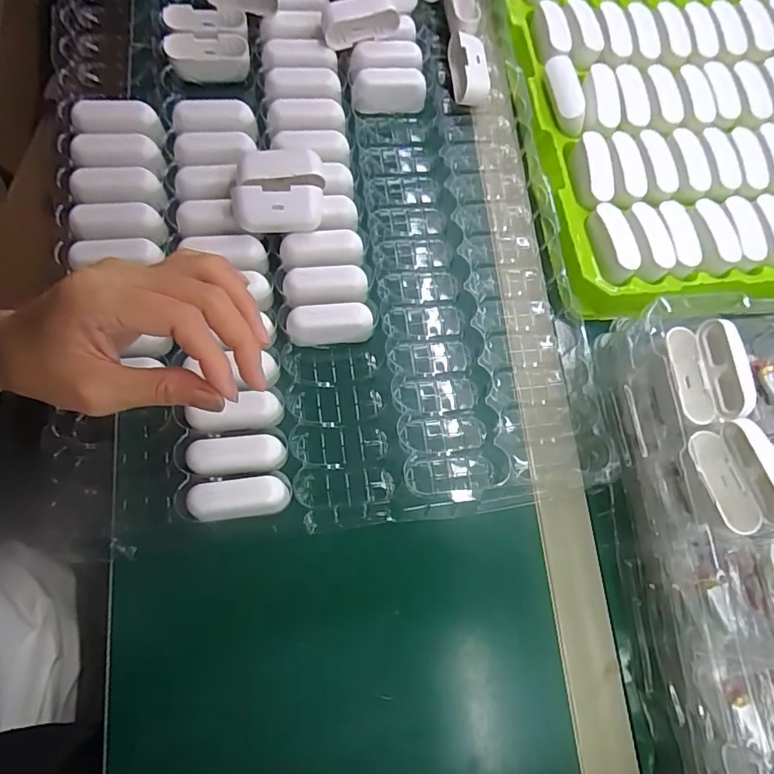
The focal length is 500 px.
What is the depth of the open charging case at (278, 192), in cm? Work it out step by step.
Opposite edges: (231, 192), (323, 192)
True size ≈ 6.9 cm
Size in pixels = 323 - 231 = 92 px
Distance = focal length × true size / size in pixels = 500 × 6.9 / 92 = 37.5 cm
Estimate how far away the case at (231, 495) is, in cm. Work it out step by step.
Opposite edges: (185, 504), (291, 492)
True size ≈ 7.0 cm
Size in pixels = √((291 - 185)² + (504 - 492)²) = 107 px
Distance = focal length × true size / size in pixels = 500 × 7.0 / 107 = 32.7 cm
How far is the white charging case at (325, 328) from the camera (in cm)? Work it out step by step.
Opposite edges: (285, 328), (373, 321)
True size ≈ 6.7 cm
Size in pixels = √((373 - 285)² + (328 - 321)²) = 88 px
Distance = focal length × true size / size in pixels = 500 × 6.7 / 88 = 38.1 cm
